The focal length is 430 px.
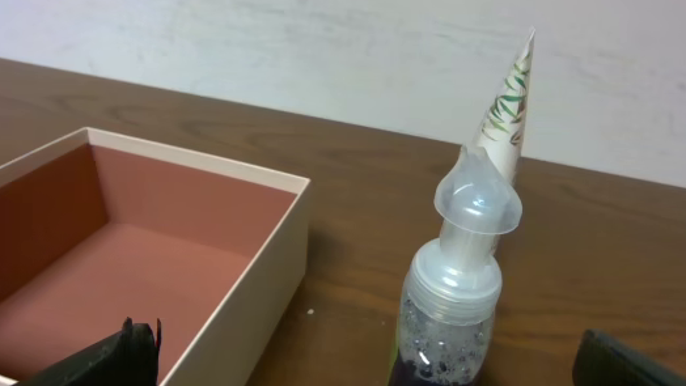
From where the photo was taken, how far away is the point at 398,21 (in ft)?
1.747

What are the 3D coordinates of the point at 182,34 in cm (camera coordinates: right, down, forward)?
(-22.3, -22.1, 61.1)

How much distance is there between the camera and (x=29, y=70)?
0.682 metres

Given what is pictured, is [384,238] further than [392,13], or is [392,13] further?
[392,13]

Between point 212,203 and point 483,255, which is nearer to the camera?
point 483,255

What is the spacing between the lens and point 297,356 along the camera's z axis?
28.9 centimetres

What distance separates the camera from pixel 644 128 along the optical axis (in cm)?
52.6

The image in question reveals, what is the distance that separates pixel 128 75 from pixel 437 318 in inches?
25.86

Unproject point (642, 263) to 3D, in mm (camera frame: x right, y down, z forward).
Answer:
(301, 71, 407)

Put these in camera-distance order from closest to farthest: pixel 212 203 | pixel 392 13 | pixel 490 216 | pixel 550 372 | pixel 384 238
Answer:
pixel 490 216 < pixel 550 372 < pixel 212 203 < pixel 384 238 < pixel 392 13

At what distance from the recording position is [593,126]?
1.771ft

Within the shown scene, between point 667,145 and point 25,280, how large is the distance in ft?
2.292

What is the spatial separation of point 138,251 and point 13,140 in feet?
0.878

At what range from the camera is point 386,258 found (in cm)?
38.2

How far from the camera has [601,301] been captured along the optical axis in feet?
1.172

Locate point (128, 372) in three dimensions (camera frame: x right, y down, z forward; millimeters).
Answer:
(-42, 36, 85)

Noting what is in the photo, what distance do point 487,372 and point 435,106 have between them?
1.238ft

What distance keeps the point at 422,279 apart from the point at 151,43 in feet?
1.982

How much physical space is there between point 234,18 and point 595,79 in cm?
47.0

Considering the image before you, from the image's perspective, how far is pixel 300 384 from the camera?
272mm

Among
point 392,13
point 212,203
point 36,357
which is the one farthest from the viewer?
point 392,13

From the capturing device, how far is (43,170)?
1.027 feet

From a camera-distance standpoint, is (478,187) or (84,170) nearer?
(478,187)
